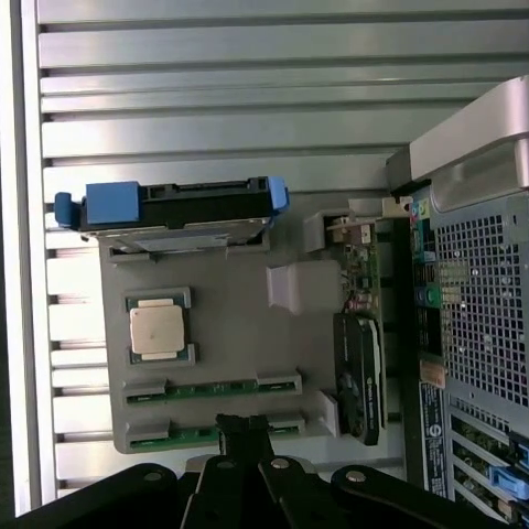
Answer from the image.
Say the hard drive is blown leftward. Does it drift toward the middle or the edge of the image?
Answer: the edge
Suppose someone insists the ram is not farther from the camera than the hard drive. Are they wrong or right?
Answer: wrong
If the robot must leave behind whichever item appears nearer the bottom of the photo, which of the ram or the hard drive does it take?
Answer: the hard drive
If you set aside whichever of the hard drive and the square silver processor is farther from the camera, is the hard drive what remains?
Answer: yes
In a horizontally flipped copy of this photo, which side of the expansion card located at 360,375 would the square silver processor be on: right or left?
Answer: right
